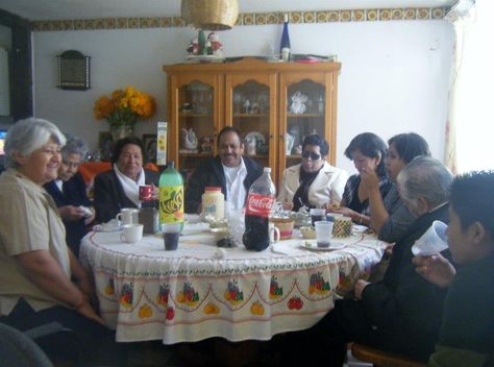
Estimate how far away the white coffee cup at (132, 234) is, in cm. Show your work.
Edges: (120, 233), (143, 233)
Physical span ≈ 8.3 cm
Span in the image = 143 − 120 = 23 px
Focal length ≈ 450 px
Distance = focal length × physical span ÷ span in the image = 450 × 8.3 ÷ 23 = 162.4 cm
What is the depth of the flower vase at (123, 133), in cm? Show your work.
Edges: (110, 133), (133, 127)
Physical span ≈ 20.4 cm
Span in the image = √((133 − 110)² + (133 − 127)²) = 24 px
Distance = focal length × physical span ÷ span in the image = 450 × 20.4 ÷ 24 = 382.5 cm
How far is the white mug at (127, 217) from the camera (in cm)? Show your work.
Edges: (116, 216), (138, 217)
Physical span ≈ 9.7 cm
Span in the image = √((138 − 116)² + (217 − 216)²) = 22 px
Distance = focal length × physical span ÷ span in the image = 450 × 9.7 ÷ 22 = 198.4 cm
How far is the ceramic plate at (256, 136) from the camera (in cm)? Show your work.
Edges: (244, 137), (265, 139)
Physical span ≈ 18.2 cm
Span in the image = √((265 − 244)² + (139 − 137)²) = 21 px
Distance = focal length × physical span ÷ span in the image = 450 × 18.2 ÷ 21 = 390.0 cm
